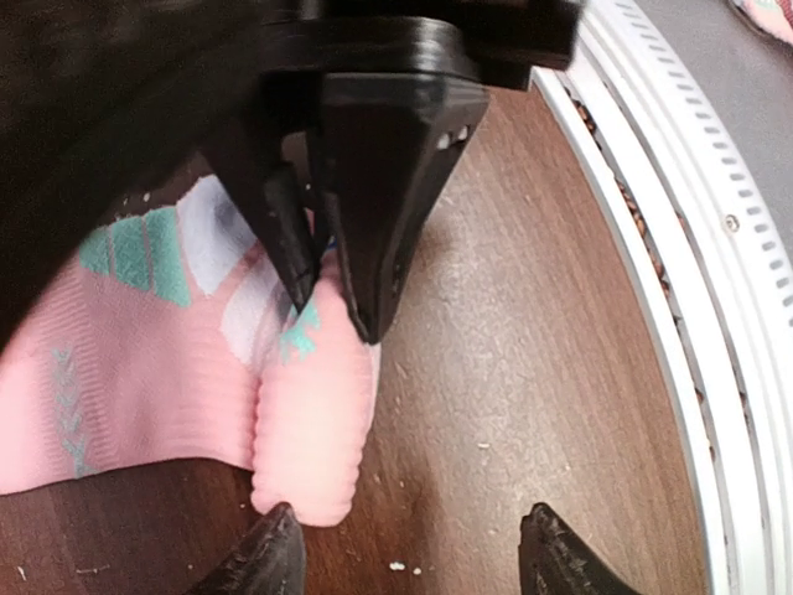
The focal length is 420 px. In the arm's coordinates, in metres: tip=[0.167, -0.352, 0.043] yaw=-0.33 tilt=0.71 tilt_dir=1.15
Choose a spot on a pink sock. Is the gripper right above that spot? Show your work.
Pink sock: pixel (136, 365)
Where the gripper would land: (403, 500)
Gap right in the picture ~ -0.092 m
Gap up in the picture ~ 0.040 m
Picture right, in the arm's axes = (cos(yaw), sin(yaw)) = (cos(-0.33), sin(-0.33)) = (0.946, -0.324)
Picture up, in the arm's axes = (-sin(yaw), cos(yaw)) = (0.324, 0.946)
Move = gap right * picture right + gap up * picture up = -0.092 * (0.946, -0.324) + 0.040 * (0.324, 0.946) = (-0.074, 0.068) m
Goal = tip + move = (0.167, -0.352) + (-0.074, 0.068) = (0.093, -0.284) m
Length of the move = sqrt((-0.074)**2 + 0.068**2) = 0.100 m
Lined up (within 0.02 m)? 0.100 >= 0.02, so no
